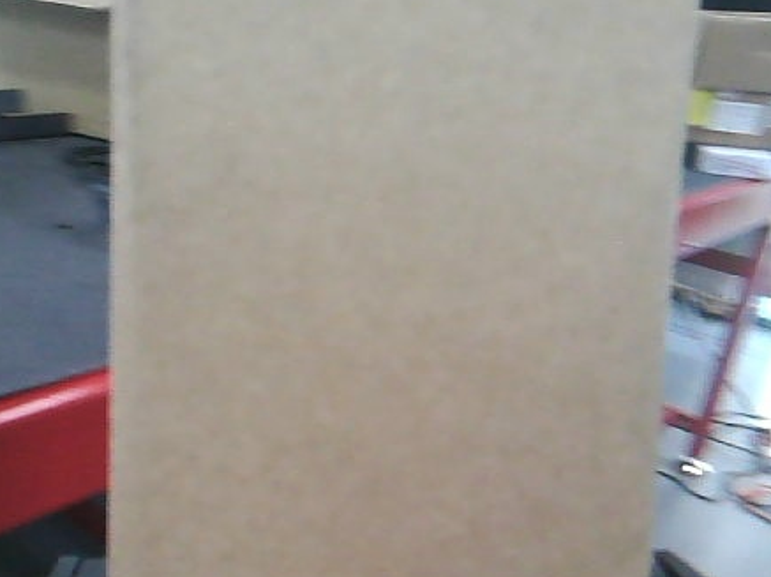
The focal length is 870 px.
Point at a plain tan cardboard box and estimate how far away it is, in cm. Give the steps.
Pixel: (396, 226)
Edge pixels: (115, 399), (658, 404)
Size in pixels = sqrt((658 - 115)**2 + (404 - 399)**2) = 543 px
Physical size ~ 4.8 cm
Distance from the camera = focal length * physical size / size in pixels = 870 * 4.8 / 543 = 7.7 cm
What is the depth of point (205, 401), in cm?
7.5
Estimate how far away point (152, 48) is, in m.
0.07
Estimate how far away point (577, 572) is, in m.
0.08
